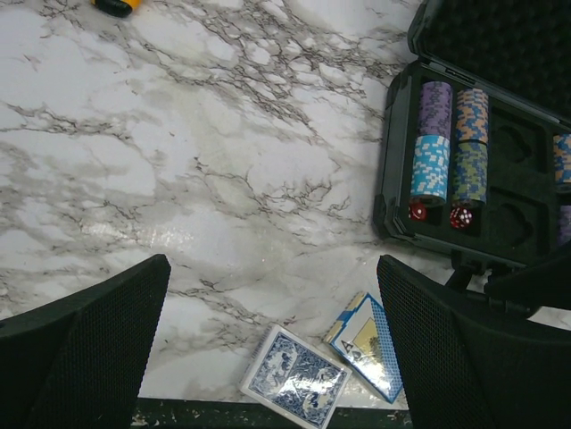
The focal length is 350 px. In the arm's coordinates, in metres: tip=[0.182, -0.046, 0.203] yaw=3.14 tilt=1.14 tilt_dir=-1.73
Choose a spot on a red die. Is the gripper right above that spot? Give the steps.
Red die: at (460, 216)
Where the gripper would land: (216, 285)
Gap right in the picture ≈ 0.253 m
Gap up in the picture ≈ 0.074 m
Picture right, in the arm's axes = (cos(yaw), sin(yaw)) = (cos(3.14), sin(3.14)) = (-1.000, 0.002)
Picture up, in the arm's axes = (-sin(yaw), cos(yaw)) = (-0.002, -1.000)
Move = gap right * picture right + gap up * picture up = 0.253 * (-1.000, 0.002) + 0.074 * (-0.002, -1.000) = (-0.253, -0.073) m
Target = tip + move = (0.182, -0.046) + (-0.253, -0.073) = (-0.071, -0.119) m
Distance to move = sqrt((-0.253)^2 + (-0.073)^2) = 0.263 m
Lined up (within 0.02 m)? 0.263 >= 0.02, so no
